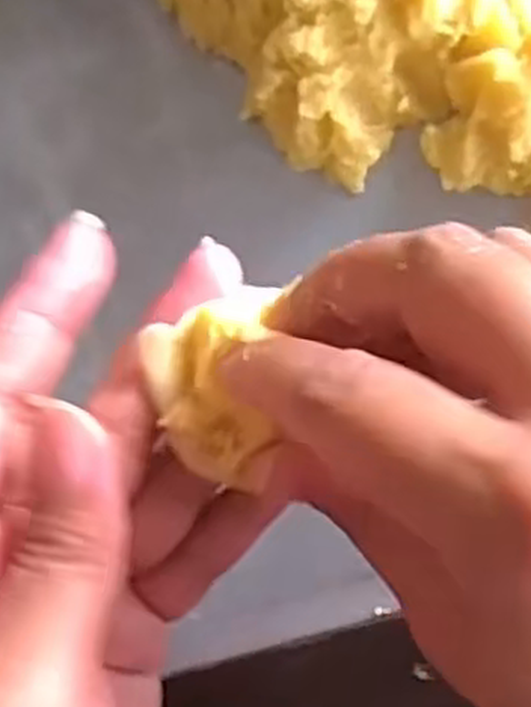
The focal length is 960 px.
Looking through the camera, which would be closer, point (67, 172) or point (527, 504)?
point (527, 504)

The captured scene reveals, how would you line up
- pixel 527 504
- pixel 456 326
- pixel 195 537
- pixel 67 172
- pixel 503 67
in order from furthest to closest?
pixel 67 172 > pixel 503 67 > pixel 195 537 > pixel 456 326 > pixel 527 504

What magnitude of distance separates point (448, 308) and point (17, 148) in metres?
0.206

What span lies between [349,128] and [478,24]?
1.86 inches

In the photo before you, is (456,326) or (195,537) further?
(195,537)

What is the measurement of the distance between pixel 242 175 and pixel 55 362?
0.392 feet

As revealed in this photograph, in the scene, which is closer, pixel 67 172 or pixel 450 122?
pixel 450 122

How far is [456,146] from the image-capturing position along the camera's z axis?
0.295 meters

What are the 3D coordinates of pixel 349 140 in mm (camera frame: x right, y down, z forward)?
(26, -63, 303)

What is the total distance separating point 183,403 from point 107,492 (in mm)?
30

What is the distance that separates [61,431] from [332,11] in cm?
15.2

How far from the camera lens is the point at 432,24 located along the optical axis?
0.938 feet

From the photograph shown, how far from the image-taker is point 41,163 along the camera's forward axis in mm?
338

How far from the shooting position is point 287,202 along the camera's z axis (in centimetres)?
31.8

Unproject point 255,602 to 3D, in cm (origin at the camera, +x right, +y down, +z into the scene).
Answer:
(-0.3, 7.8, 29.6)

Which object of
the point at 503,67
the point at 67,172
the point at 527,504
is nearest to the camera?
the point at 527,504

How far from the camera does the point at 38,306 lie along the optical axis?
0.222 m

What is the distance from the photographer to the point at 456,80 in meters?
0.296

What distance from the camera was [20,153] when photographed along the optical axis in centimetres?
34.1

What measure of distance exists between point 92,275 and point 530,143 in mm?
135

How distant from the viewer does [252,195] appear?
321 millimetres

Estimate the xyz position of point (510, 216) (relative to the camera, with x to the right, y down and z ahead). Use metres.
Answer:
(0.075, -0.041, 0.295)

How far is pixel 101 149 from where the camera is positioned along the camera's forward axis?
0.335m
